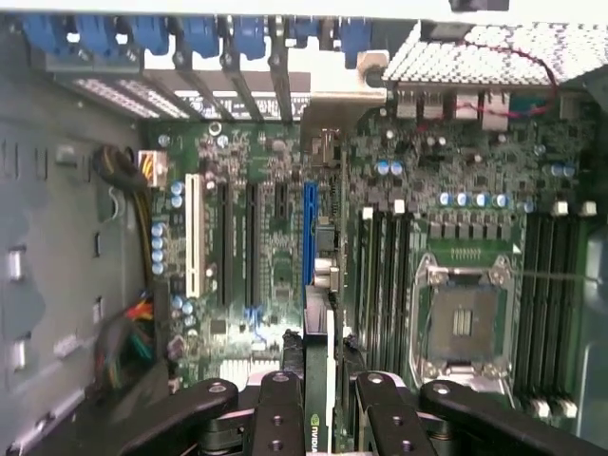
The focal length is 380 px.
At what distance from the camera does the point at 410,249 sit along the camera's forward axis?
0.898 feet

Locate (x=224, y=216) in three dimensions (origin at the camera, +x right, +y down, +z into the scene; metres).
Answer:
(-0.055, -0.011, 0.264)

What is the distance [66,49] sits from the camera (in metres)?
0.153

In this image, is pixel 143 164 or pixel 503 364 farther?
pixel 503 364

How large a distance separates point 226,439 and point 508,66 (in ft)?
0.715

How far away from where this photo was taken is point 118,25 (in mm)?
149

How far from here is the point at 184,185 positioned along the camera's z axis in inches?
10.55

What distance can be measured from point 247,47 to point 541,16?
102mm

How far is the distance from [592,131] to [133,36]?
11.88 inches

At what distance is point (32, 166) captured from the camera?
0.163 m

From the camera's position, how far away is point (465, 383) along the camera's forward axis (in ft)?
0.904

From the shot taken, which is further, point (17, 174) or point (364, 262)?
point (364, 262)

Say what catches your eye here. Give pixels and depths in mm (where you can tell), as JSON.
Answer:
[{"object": "empty processor socket", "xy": [465, 317], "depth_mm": 278}, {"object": "gpu", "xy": [317, 431]}]

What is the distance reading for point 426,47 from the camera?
0.177 m

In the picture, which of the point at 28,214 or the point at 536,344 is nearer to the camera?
the point at 28,214

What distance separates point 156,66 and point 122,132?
0.320 feet

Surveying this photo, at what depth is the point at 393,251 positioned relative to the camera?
0.271 m

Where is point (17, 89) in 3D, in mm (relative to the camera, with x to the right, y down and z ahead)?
(-118, -59, 153)
